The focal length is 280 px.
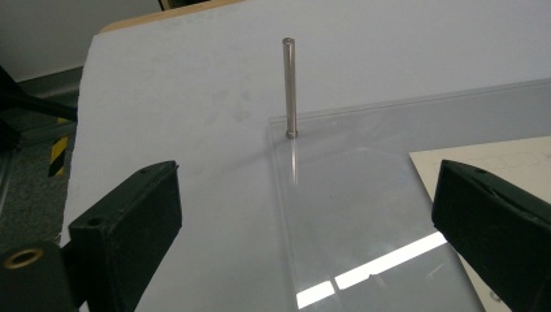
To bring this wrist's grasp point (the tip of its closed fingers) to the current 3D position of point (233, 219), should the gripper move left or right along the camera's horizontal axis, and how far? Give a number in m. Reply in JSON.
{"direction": "left", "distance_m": 0.034}

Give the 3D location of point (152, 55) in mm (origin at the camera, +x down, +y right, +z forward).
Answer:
(-98, -119, 272)

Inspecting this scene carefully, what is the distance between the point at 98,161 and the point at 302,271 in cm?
15.6

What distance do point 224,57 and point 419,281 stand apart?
228 mm

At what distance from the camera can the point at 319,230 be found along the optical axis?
0.15m

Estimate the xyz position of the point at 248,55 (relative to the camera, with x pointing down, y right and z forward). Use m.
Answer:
(-0.093, -0.025, 0.260)

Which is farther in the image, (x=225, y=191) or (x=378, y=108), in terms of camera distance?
(x=378, y=108)

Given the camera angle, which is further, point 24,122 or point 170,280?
point 24,122

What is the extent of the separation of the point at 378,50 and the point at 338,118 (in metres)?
0.10

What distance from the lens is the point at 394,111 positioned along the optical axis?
0.663ft

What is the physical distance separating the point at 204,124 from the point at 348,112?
0.11 meters

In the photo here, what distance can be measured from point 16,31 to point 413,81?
139.5cm

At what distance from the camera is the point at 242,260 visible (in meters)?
0.14

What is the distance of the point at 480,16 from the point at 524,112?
0.14 meters

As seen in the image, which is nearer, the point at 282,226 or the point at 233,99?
the point at 282,226

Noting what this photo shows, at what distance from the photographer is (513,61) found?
0.745 feet

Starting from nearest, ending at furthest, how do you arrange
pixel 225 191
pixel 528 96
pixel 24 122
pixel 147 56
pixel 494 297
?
pixel 494 297 → pixel 225 191 → pixel 528 96 → pixel 147 56 → pixel 24 122

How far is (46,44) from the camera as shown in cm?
109.8

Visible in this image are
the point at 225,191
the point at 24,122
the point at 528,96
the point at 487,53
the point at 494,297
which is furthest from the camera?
the point at 24,122

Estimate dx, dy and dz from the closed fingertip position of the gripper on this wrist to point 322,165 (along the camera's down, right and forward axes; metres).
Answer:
(-0.001, 0.020, 0.064)

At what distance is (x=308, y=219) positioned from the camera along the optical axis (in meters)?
0.16

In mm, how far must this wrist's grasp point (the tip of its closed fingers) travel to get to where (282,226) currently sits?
51

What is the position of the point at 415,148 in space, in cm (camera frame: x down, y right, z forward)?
(-0.5, 8.9, 18.0)

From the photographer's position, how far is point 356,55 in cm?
24.8

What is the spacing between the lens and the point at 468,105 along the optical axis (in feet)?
0.66

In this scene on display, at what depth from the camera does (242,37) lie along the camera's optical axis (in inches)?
11.01

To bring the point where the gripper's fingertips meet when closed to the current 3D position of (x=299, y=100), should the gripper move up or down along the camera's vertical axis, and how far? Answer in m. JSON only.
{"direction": "up", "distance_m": 0.050}
